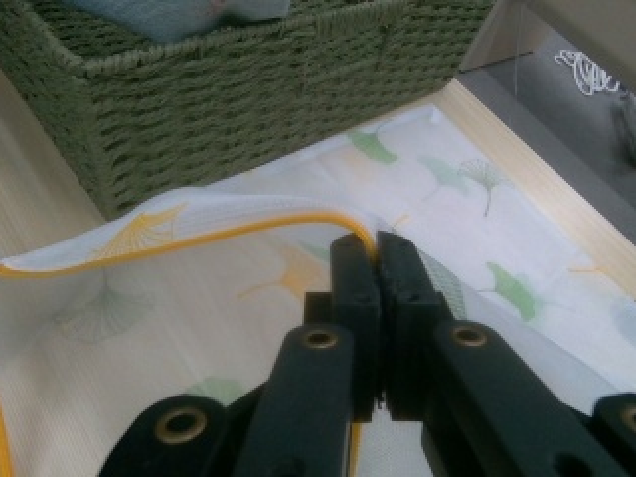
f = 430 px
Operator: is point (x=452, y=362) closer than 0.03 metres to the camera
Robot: No
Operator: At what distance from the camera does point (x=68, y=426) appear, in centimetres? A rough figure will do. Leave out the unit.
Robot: 22
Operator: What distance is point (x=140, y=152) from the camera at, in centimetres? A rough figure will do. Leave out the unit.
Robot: 25
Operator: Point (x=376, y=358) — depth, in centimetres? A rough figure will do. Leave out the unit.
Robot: 8
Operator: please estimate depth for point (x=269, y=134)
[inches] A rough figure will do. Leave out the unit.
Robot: 13
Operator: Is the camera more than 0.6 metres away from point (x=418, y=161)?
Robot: No
